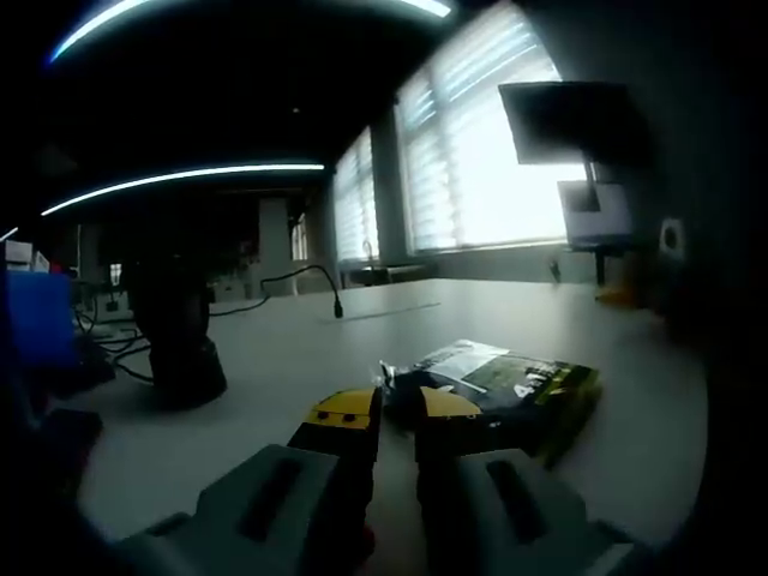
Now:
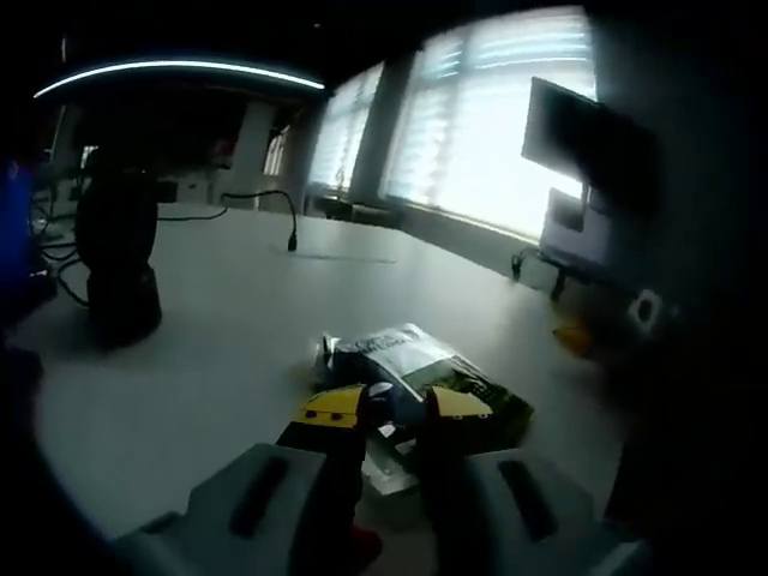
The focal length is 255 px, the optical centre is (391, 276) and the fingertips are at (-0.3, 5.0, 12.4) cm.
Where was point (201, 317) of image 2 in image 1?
[264, 379]
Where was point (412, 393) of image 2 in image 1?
[474, 388]
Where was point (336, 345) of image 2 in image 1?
[396, 370]
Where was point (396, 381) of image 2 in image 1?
[457, 382]
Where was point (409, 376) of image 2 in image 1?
[469, 376]
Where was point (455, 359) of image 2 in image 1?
[510, 353]
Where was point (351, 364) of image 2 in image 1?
[414, 380]
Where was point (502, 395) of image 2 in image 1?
[561, 369]
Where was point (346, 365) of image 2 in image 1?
[410, 382]
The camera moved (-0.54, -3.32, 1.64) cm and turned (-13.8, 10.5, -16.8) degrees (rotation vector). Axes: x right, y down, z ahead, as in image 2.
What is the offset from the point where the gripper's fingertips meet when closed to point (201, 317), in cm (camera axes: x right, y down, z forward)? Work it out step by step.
Match in image 1: (264, 379)
Lens distortion: noticeable, but triangulation still works here
Without the rotation = (264, 379) rotated by (13.8, -10.5, 16.8) degrees = (190, 272)
Shift in y = 272 - 317 = -45 px
Pixels from centre = 272 - 276 = -4 px
Depth = (focal length * move down - pixels from centre * move ahead) / shift = (255 * (-3.32) - (-4) * 1.64) / (-45) = (-846.6 - (-6.56)) / (-45) = -840.04 / (-45) = 18.7 cm
Right of the camera: about -17.8 cm
Down from the camera: about 3.8 cm
From the fingertips = (right, down, depth) - fingertips = (-17.8, 3.8, 18.7) - (-0.3, 5.0, 12.4) = (-17.5, -1.2, 6.3) cm
Is that point where the fingertips would close? no
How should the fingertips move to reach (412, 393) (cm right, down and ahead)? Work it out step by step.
Match in image 1: (474, 388)
Lens distortion: too large to triangulate
Estimated depth: about 16.6 cm
Right of the camera: about 1.5 cm
Down from the camera: about 8.2 cm
From the fingertips = (right, down, depth) - fingertips = (1.5, 8.2, 16.6) - (-0.3, 5.0, 12.4) = (1.8, 3.2, 4.2) cm
Is that point where the fingertips would close? no
